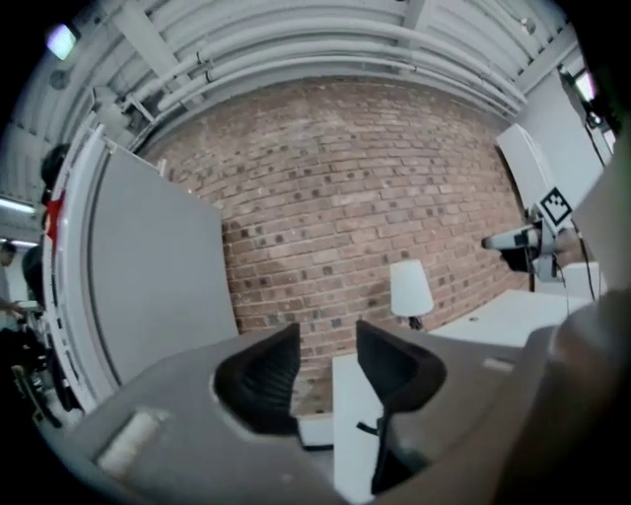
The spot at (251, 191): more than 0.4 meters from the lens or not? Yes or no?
yes

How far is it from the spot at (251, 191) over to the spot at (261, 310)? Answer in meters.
0.563 meters

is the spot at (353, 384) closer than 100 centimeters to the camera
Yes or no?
yes

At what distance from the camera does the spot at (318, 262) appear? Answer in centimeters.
63.3 centimeters

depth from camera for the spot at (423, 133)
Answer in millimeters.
678 millimeters

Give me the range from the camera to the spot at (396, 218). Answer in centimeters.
64.2 centimeters

